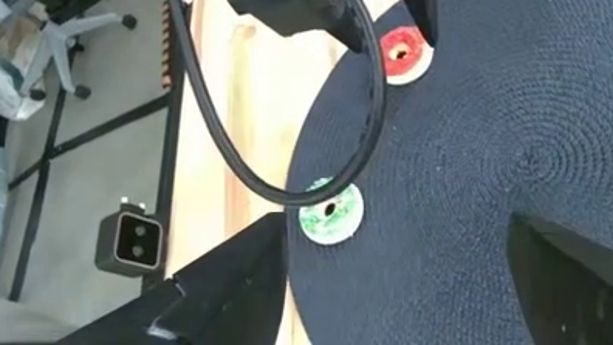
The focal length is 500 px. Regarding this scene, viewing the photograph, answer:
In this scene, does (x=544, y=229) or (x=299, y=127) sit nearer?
(x=544, y=229)

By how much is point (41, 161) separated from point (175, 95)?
2.119 m

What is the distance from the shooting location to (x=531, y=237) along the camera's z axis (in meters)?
0.090

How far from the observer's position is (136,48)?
91.89 inches

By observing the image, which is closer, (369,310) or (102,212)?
(369,310)

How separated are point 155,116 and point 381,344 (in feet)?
6.101

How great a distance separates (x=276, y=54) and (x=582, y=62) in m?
0.281

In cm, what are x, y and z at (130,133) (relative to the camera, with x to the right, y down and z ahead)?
(-69.5, -15.7, 209.2)

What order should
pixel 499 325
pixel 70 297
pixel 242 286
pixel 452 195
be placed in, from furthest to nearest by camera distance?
pixel 70 297 > pixel 452 195 > pixel 499 325 > pixel 242 286

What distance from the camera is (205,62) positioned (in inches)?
21.75

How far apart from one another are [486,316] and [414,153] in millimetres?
125

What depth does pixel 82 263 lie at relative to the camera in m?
1.924

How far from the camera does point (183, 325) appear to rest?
63 millimetres

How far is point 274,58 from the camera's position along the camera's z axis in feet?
1.617

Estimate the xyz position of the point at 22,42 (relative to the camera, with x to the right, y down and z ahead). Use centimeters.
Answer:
(-144.9, -67.1, 271.4)

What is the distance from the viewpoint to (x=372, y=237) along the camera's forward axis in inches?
14.04

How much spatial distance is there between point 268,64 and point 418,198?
0.738 feet

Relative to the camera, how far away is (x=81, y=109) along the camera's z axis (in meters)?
2.398

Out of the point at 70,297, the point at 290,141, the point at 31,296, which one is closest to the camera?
the point at 290,141

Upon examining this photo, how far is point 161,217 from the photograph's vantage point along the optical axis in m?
0.492

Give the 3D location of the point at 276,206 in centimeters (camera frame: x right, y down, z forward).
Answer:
(-2.4, 2.8, 42.0)

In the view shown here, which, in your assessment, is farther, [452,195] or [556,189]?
[452,195]

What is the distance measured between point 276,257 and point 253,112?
395 millimetres
